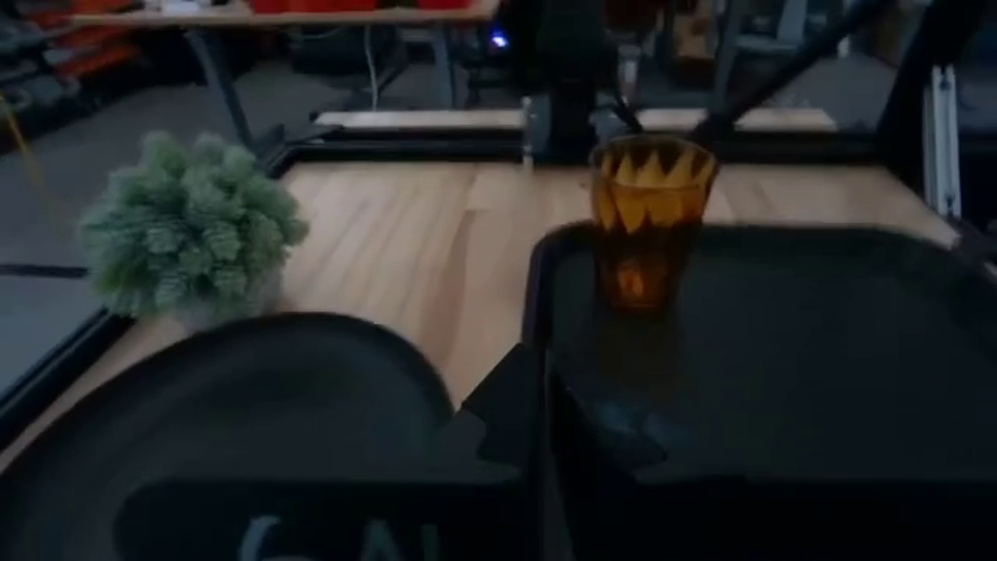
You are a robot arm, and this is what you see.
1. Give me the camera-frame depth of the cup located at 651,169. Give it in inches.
15.2 inches
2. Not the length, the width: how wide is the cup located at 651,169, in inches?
2.9 inches
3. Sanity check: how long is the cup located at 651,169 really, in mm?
136 millimetres
